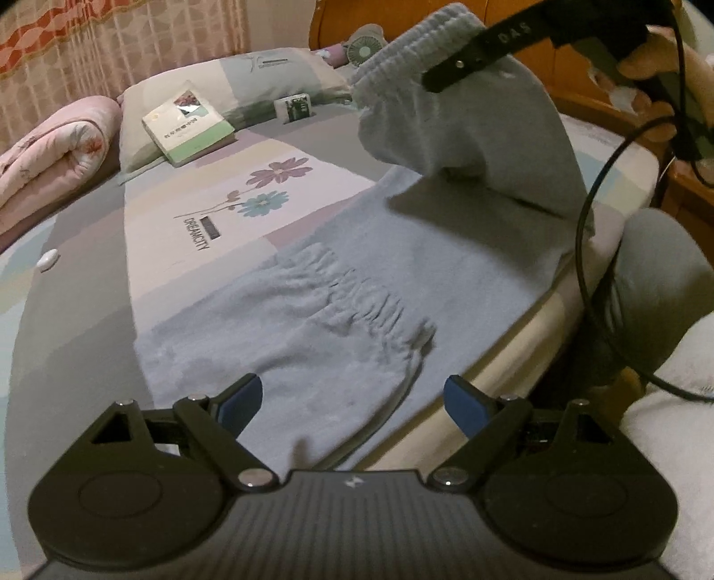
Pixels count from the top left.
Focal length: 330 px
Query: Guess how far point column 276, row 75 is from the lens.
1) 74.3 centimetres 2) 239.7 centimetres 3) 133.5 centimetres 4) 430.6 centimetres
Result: 1) 74.3 centimetres
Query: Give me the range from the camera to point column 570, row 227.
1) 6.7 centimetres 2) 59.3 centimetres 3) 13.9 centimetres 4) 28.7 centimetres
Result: 4) 28.7 centimetres
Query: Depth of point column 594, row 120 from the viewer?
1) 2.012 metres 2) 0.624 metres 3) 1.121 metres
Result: 2) 0.624 metres
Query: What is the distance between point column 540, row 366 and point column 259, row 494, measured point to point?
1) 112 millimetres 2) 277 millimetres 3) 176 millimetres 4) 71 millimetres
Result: 2) 277 millimetres
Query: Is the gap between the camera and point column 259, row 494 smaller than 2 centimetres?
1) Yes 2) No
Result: 2) No
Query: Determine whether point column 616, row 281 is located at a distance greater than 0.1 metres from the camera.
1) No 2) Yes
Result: 2) Yes
